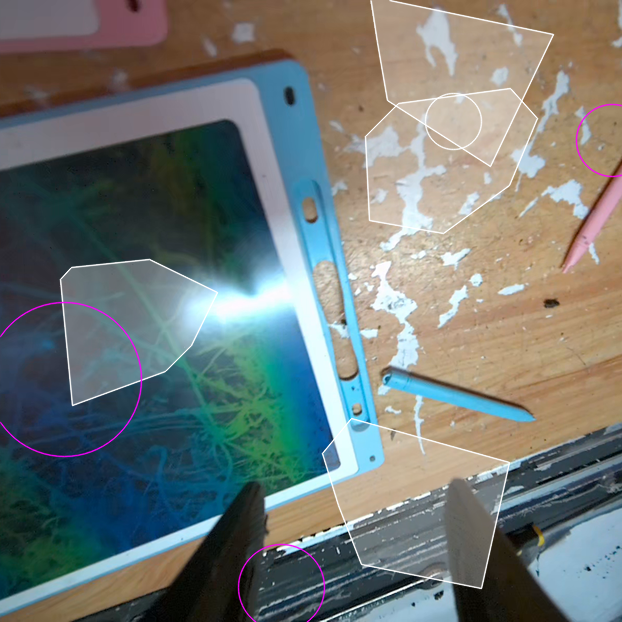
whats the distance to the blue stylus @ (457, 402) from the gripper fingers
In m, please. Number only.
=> 0.120
